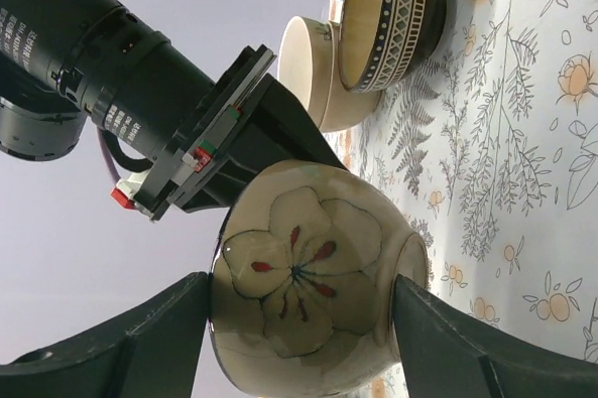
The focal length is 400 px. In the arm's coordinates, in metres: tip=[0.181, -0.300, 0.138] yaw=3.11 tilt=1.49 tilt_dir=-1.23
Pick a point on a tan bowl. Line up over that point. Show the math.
Tan bowl: at (296, 78)
Going straight down, the gripper lands at: (571, 293)
Offset right in the image ≈ -0.229 m
Offset up in the image ≈ 0.284 m
Image right, in the arm's axes = (cos(yaw), sin(yaw)) = (cos(3.11), sin(3.11)) = (-1.000, 0.032)
Image up, in the arm's axes = (-sin(yaw), cos(yaw)) = (-0.032, -1.000)
Move = offset right · image right + offset up · image up = -0.229 · (-1.000, 0.032) + 0.284 · (-0.032, -1.000) = (0.220, -0.291) m
New position = tip + move = (0.181, -0.300) + (0.220, -0.291) = (0.401, -0.591) m
Length of the move = √(0.220² + (-0.291)²) = 0.365 m
Lined up already (within 0.02 m)? 0.365 ≥ 0.02, so no
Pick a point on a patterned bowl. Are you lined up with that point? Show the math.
Patterned bowl: at (390, 25)
Going straight down, the gripper lands at: (571, 293)
Offset right in the image ≈ -0.042 m
Offset up in the image ≈ 0.181 m
Image right, in the arm's axes = (cos(yaw), sin(yaw)) = (cos(3.11), sin(3.11)) = (-1.000, 0.032)
Image up, in the arm's axes = (-sin(yaw), cos(yaw)) = (-0.032, -1.000)
Move = offset right · image right + offset up · image up = -0.042 · (-1.000, 0.032) + 0.181 · (-0.032, -1.000) = (0.036, -0.182) m
New position = tip + move = (0.181, -0.300) + (0.036, -0.182) = (0.217, -0.482) m
Length of the move = √(0.036² + (-0.182)²) = 0.186 m
Lined up (within 0.02 m)? 0.186 ≥ 0.02, so no
